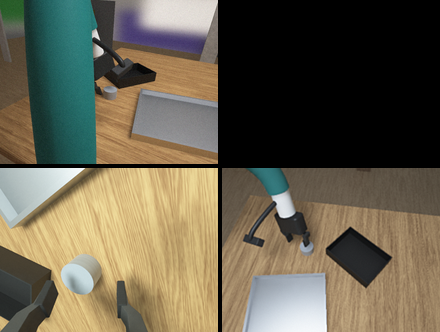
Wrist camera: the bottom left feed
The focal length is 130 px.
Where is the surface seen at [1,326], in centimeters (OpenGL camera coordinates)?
(-32.3, -22.9, -38.4)

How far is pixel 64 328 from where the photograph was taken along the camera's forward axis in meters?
0.28

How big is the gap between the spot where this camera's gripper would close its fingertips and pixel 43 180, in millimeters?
141

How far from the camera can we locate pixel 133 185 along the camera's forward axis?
134 mm

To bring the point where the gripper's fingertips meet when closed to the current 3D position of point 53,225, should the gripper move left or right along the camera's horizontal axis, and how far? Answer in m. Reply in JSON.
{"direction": "left", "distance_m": 0.054}

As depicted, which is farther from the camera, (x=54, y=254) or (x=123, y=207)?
(x=54, y=254)

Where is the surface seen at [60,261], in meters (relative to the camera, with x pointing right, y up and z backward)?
(-0.079, -0.019, -0.208)

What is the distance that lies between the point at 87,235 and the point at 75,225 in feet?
0.07

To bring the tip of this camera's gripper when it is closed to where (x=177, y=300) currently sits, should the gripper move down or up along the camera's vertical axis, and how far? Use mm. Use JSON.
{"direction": "down", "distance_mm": 26}

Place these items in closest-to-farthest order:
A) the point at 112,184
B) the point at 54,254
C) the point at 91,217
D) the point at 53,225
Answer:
the point at 112,184 → the point at 91,217 → the point at 53,225 → the point at 54,254

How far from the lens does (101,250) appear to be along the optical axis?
177 millimetres

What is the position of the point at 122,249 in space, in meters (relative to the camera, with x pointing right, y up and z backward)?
(0.018, 0.001, -0.166)

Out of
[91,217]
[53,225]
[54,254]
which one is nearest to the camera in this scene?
[91,217]

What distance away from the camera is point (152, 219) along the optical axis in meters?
0.14

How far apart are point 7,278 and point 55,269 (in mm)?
132

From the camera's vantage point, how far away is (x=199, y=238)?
134 mm

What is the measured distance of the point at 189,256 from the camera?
0.14 metres

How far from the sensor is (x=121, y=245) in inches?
6.48

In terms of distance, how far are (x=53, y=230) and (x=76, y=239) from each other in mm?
39

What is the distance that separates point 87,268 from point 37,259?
0.11 meters

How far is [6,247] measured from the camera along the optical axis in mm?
235

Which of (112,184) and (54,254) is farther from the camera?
(54,254)

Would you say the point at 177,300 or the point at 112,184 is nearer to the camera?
the point at 112,184

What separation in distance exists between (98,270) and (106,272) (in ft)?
0.06

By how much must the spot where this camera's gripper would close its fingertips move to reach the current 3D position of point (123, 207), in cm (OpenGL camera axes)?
(4.2, 9.0, -0.2)

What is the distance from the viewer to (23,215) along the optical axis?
0.17 meters

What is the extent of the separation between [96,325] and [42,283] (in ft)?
0.42
